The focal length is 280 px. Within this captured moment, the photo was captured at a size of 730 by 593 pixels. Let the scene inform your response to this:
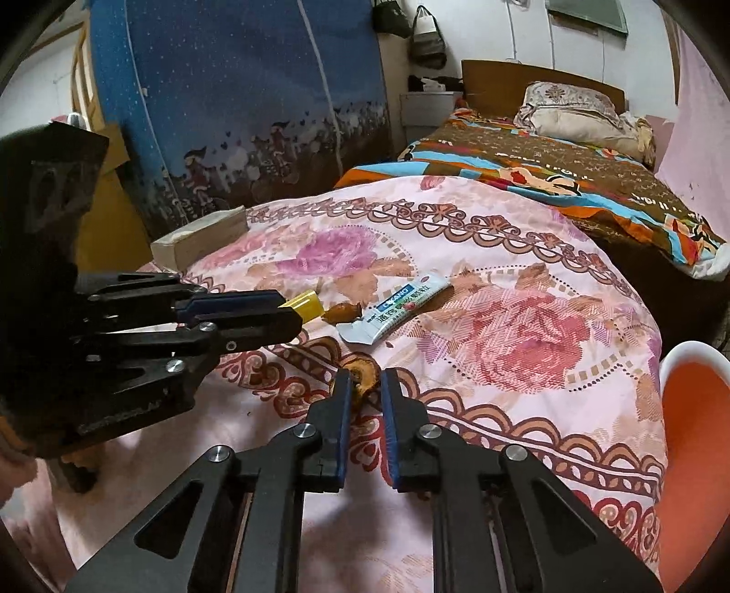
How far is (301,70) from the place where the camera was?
0.819 m

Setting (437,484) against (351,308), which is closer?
(437,484)

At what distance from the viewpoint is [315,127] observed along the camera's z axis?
1.002 meters

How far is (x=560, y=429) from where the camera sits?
0.091 metres

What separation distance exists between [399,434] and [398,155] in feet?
6.959

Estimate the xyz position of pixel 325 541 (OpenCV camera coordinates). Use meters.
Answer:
(-0.014, 0.090, 0.077)

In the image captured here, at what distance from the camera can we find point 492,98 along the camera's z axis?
160.8cm

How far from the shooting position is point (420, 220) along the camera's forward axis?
9.12 inches

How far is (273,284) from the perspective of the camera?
199 mm

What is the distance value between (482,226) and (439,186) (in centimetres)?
7.8

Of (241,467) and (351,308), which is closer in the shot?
(241,467)

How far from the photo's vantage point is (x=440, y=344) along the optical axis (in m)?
0.148

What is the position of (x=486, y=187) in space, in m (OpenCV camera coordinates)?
(0.125, -0.118, 0.246)

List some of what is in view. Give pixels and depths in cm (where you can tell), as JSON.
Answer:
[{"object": "beige box", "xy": [201, 242], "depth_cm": 30.1}, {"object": "tube", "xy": [396, 313], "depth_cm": 16.3}, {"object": "brown peel ring", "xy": [363, 375]}, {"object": "small brown scrap", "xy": [343, 313], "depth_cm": 17.1}]

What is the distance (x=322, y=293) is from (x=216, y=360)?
100 mm

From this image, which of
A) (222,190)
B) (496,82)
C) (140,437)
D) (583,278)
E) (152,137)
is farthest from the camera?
(496,82)

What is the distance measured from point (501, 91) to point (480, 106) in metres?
0.240

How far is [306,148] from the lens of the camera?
3.290 feet
